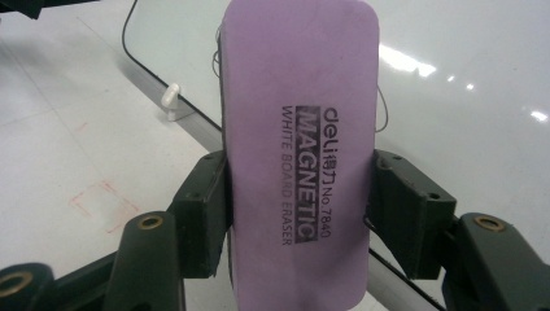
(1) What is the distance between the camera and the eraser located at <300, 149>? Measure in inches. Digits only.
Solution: 3.3
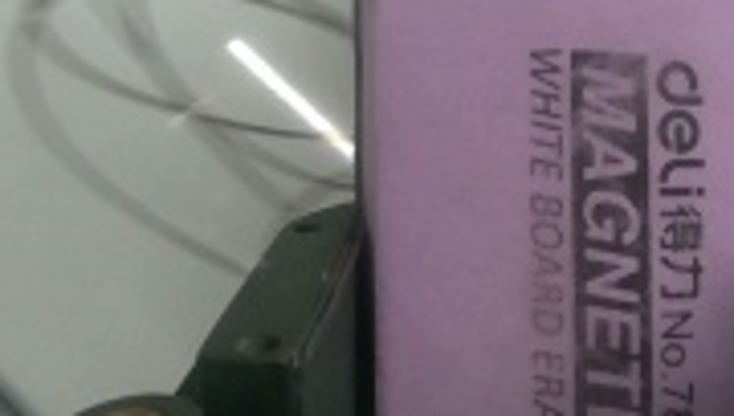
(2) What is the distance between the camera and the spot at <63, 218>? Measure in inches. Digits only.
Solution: 5.6
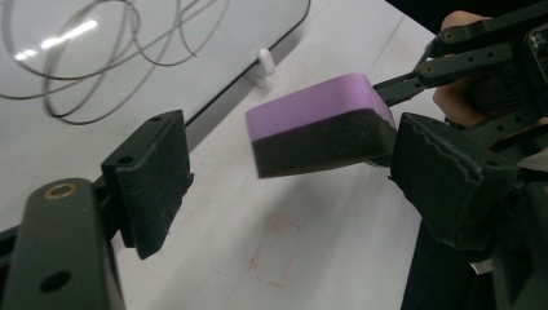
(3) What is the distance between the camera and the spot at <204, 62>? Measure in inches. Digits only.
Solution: 7.3
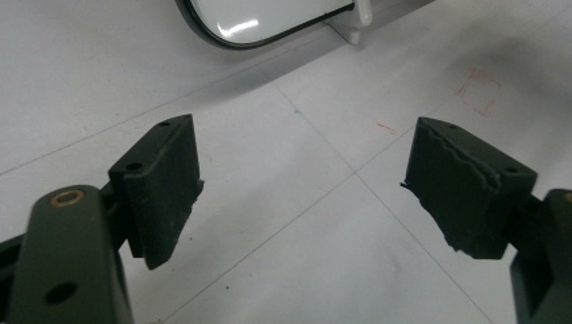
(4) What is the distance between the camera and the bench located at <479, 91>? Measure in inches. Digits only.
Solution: 8.7
